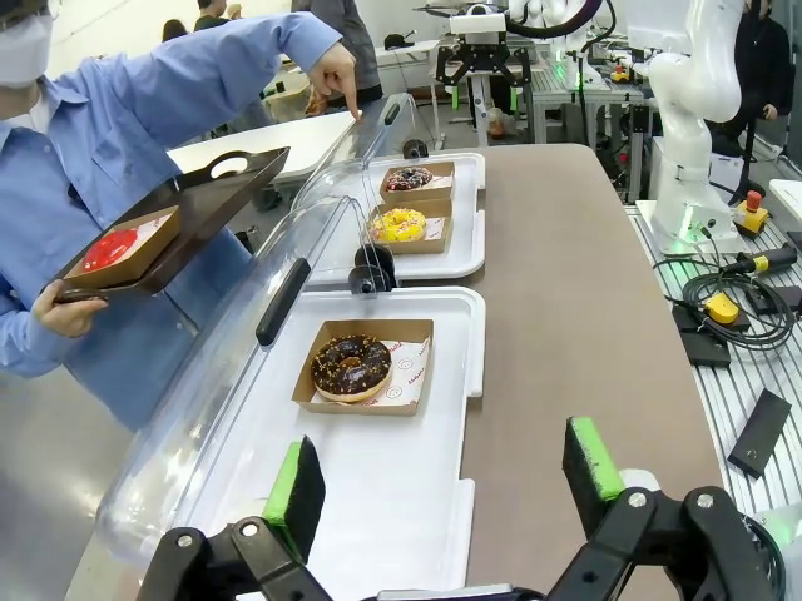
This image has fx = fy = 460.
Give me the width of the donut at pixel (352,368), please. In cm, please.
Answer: 9
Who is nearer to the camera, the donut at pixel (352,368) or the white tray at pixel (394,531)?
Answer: white tray
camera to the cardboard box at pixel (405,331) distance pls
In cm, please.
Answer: 55
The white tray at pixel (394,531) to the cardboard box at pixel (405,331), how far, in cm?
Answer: 25
